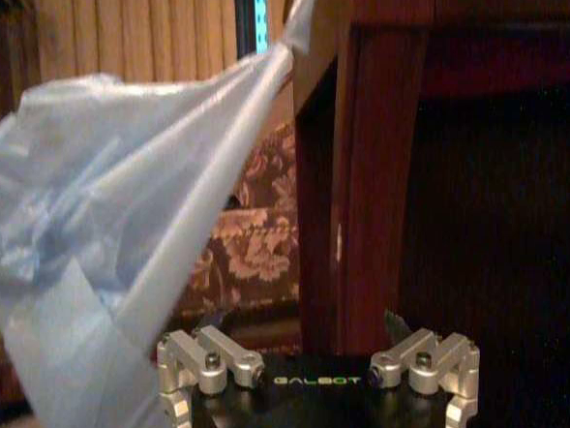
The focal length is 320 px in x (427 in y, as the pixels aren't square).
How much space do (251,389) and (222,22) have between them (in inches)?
98.97

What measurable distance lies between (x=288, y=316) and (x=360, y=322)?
2.463 ft

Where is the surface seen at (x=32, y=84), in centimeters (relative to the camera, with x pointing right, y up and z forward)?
(-173.3, 66.6, 217.1)

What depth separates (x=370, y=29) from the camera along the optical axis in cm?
25.8

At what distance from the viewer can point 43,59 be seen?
2191mm

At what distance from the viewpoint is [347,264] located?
1.046 feet

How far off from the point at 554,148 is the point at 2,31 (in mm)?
2992

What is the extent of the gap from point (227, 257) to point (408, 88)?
761 mm

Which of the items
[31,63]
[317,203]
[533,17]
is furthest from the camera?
[31,63]

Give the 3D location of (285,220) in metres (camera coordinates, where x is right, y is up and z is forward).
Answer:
(0.004, -0.015, 1.013)

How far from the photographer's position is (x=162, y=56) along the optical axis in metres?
2.31

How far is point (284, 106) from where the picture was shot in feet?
6.20

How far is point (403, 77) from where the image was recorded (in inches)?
10.71

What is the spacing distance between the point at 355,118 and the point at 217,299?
759mm

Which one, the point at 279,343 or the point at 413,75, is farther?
the point at 279,343

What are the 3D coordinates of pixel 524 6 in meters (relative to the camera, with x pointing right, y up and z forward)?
(0.207, 0.135, 0.266)

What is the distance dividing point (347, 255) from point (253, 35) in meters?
2.40

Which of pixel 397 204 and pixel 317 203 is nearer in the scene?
pixel 397 204

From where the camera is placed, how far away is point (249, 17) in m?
2.43

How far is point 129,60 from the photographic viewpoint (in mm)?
2294

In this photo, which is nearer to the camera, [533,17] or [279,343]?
[533,17]

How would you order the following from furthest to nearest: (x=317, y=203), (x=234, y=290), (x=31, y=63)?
(x=31, y=63)
(x=234, y=290)
(x=317, y=203)

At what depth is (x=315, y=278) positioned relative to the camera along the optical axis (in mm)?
662
